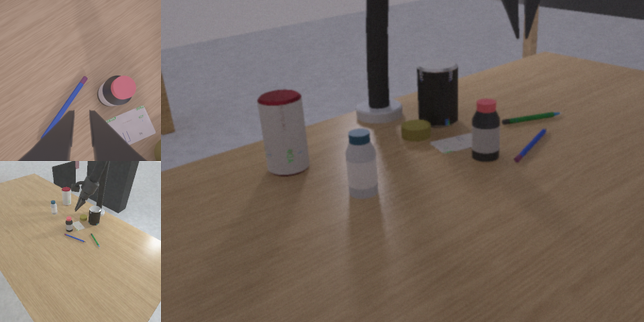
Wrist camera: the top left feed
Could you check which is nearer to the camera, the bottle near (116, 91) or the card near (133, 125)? The bottle
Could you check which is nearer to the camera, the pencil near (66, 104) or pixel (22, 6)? The pencil near (66, 104)
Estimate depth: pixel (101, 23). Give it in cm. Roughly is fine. Approx. 32 centimeters
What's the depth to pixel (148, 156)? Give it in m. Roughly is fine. Approx. 0.27 meters
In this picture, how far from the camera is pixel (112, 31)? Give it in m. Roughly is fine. Approx. 0.32 meters
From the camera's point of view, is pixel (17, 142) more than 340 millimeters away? No
